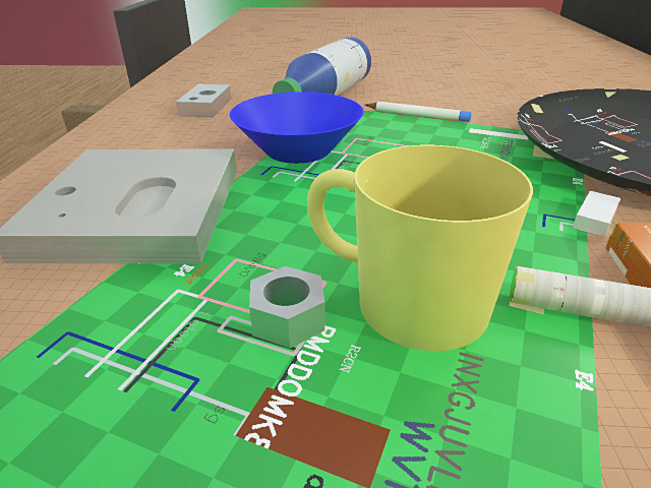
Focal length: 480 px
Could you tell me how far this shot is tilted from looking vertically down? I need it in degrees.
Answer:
56
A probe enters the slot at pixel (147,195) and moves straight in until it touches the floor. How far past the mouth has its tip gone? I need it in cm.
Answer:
0.8
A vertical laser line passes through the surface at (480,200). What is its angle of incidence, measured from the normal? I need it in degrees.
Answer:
86
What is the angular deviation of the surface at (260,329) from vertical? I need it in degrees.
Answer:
0
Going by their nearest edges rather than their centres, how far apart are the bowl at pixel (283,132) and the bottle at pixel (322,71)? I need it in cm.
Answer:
1.5
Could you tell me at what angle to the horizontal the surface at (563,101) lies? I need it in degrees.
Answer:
38
